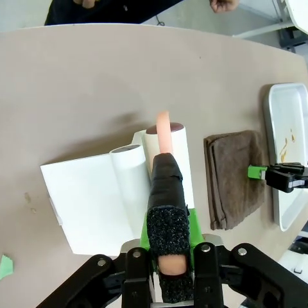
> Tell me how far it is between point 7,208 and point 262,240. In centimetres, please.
53.1
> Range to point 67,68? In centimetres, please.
22.5
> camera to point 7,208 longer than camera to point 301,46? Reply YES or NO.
NO
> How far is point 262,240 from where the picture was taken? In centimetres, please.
49.3
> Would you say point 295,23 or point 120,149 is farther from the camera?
point 295,23
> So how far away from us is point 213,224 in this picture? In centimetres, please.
36.6
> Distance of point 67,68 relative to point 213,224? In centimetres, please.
31.7
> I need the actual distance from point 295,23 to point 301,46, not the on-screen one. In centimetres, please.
327.2
